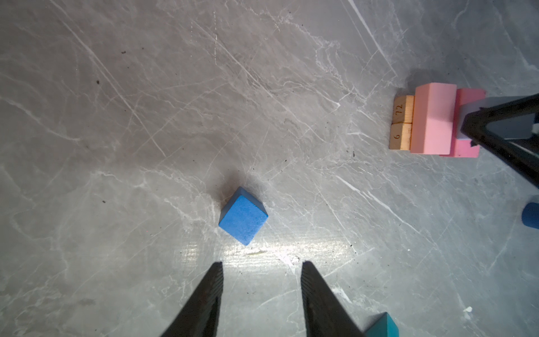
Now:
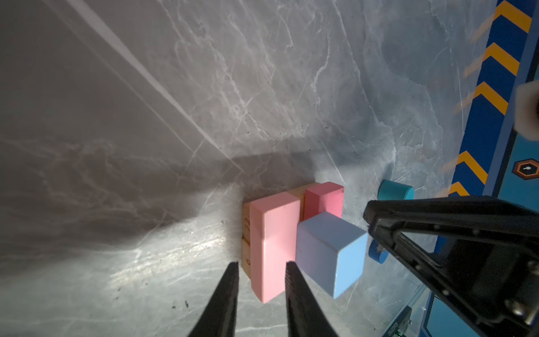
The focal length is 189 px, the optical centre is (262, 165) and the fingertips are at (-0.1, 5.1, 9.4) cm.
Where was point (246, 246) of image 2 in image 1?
[395, 126]
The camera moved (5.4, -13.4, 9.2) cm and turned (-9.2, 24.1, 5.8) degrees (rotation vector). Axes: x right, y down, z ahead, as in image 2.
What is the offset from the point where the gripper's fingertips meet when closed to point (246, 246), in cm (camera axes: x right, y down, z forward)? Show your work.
Match in image 1: (395, 126)
Lens distortion: small
Without the rotation = (395, 126) rotated by (9.2, -24.1, -5.8) degrees = (297, 94)
Parallax in y = 94 - 246 = -152 px
Pixels from centre = 94 - 165 = -71 px
Depth = (focal length · move down - pixels from centre · move ahead) / parallax = (189 · (-13.4) - (-71) · 9.2) / (-152) = (-2532.6 - (-653.2)) / (-152) = -1879.4 / (-152) = 12.4 cm
Right of the camera ≈ -1.1 cm
Down from the camera ≈ 5.0 cm
From the fingertips = (right, down, depth) - fingertips = (-1.1, 5.0, 12.4) - (-0.1, 5.1, 9.4) = (-1.0, -0.1, 3.0) cm
Between the fingers? no
